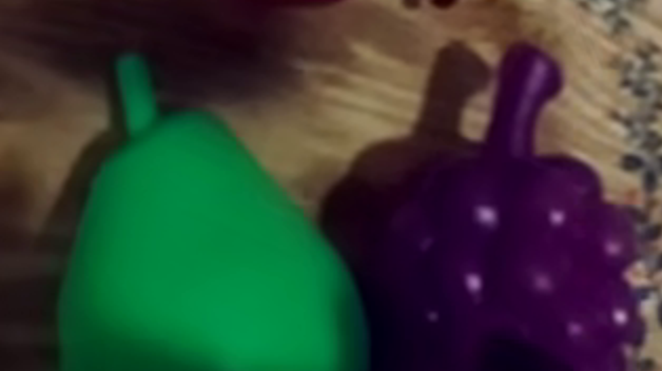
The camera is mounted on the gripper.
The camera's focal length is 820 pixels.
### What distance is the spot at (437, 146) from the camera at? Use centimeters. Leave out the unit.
21.3

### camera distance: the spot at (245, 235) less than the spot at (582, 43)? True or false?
true

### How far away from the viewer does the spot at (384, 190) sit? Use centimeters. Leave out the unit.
21.1

